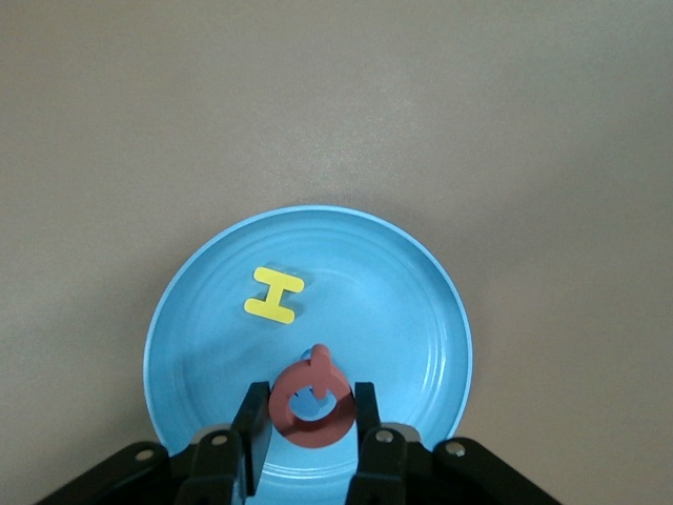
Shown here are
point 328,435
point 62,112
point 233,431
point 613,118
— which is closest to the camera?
point 233,431

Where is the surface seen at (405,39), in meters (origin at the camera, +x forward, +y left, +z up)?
(0.260, -0.043, 0.138)

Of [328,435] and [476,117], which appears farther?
[476,117]

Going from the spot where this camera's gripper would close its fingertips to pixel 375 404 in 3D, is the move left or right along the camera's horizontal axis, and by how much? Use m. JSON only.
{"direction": "right", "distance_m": 0.024}

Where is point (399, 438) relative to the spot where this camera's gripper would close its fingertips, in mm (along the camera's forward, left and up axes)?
(-48, -28, 7)

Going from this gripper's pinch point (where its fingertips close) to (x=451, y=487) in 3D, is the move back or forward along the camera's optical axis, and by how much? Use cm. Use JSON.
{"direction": "back", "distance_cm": 6.3}

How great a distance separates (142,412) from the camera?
10.21 inches

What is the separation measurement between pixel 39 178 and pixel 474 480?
27.5 cm

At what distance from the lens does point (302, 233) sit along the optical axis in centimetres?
25.2

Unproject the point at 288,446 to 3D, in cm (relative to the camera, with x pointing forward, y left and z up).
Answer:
(26.5, 3.3, -12.6)

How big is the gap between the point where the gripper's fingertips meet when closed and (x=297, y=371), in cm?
2.1

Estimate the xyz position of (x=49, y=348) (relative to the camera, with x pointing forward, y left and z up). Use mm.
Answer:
(249, 179, -59)

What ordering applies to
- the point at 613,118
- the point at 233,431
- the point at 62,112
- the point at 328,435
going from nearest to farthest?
the point at 233,431
the point at 328,435
the point at 62,112
the point at 613,118

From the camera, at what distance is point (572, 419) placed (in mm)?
296

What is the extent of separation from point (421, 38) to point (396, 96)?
4.1cm

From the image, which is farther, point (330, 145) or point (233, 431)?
point (330, 145)

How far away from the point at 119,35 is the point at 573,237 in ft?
1.056

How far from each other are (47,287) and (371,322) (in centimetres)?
20.2

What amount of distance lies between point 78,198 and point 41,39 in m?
0.093

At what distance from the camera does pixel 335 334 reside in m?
0.265

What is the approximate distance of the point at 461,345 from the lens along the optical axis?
0.257 meters

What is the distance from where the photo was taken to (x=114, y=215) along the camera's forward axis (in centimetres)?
24.8

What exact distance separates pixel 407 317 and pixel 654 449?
0.225 meters

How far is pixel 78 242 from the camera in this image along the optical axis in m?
0.247

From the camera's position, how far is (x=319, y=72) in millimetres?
256

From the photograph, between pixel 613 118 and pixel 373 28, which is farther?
pixel 613 118

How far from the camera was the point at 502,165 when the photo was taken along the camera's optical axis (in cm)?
27.4
